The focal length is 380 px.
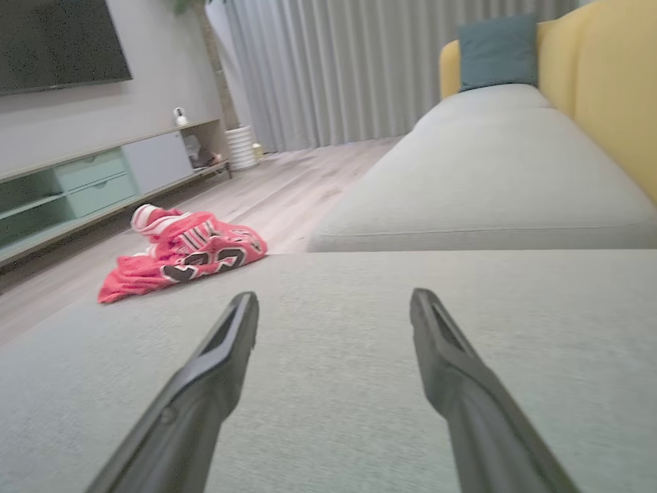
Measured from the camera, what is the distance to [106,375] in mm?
322

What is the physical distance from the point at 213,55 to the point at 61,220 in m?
2.008

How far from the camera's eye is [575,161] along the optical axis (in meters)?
0.702

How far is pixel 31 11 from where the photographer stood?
7.084ft

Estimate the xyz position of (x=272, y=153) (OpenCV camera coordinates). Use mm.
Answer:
(-618, -1028, 4281)

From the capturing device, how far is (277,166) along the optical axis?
3.441 meters

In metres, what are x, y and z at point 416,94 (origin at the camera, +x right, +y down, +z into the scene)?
(0.793, -1.371, 3.506)

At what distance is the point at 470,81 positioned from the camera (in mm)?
2418

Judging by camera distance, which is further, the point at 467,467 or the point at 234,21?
the point at 234,21

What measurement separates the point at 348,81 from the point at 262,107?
99.8cm

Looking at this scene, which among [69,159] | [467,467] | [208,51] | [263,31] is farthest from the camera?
[263,31]

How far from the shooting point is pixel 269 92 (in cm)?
404.3

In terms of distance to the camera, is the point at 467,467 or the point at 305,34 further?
the point at 305,34

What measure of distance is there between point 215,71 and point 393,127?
5.531ft

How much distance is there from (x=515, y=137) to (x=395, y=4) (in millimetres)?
2965

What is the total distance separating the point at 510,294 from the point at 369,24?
3692 mm

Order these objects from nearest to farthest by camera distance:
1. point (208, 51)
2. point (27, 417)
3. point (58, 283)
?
point (27, 417) → point (58, 283) → point (208, 51)

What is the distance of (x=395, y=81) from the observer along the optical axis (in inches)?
138.92

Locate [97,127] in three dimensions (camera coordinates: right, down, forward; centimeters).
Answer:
(-154.2, -79.7, 256.3)

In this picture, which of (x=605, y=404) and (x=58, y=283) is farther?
(x=58, y=283)

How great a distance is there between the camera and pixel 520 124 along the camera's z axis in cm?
107.4

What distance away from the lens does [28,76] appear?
2.123 metres

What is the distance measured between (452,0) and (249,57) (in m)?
1.994
